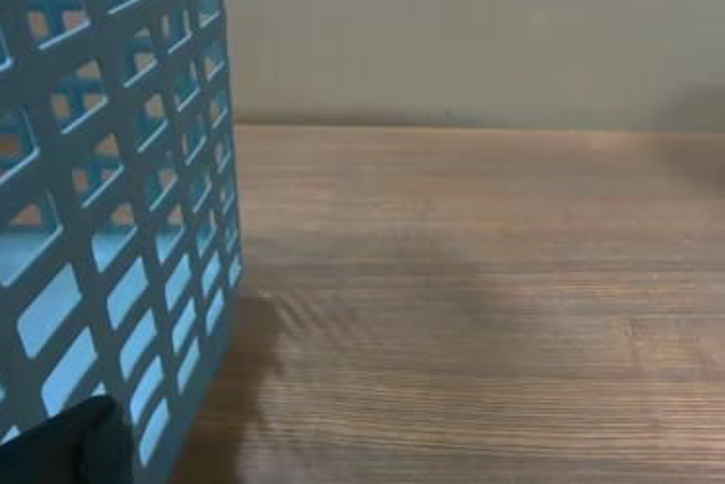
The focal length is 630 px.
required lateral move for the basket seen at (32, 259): Left.
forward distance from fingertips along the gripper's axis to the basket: 2.4 inches.
